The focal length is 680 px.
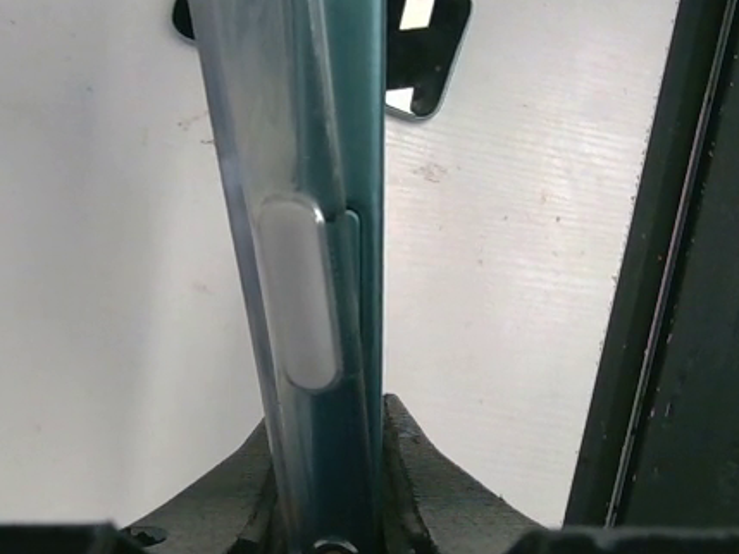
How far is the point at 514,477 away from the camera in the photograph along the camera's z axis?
38.8 centimetres

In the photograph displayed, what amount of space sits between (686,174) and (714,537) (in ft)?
1.292

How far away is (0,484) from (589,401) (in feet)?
1.121

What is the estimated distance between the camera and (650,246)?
0.387 m

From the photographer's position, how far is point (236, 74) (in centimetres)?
6.6

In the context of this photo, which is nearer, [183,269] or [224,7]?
[224,7]

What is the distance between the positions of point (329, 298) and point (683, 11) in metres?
0.379

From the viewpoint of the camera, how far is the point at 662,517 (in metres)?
0.395

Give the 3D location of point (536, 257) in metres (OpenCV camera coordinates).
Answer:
(0.092, -0.011, 0.381)

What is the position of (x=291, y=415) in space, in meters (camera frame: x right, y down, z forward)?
(-0.009, 0.016, 0.078)

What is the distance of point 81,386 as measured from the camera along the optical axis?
0.369 m

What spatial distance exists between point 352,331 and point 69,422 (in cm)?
34.8

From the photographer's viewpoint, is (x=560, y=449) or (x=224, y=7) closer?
(x=224, y=7)

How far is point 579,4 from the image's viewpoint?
37.2 cm

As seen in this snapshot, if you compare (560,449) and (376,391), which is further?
(560,449)

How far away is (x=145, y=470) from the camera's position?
37.4 centimetres

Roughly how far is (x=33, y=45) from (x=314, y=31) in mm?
354

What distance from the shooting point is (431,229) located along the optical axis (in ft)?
1.235

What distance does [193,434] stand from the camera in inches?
14.76

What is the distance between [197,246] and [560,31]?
227 mm

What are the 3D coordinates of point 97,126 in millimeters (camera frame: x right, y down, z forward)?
(-146, -81, 362)
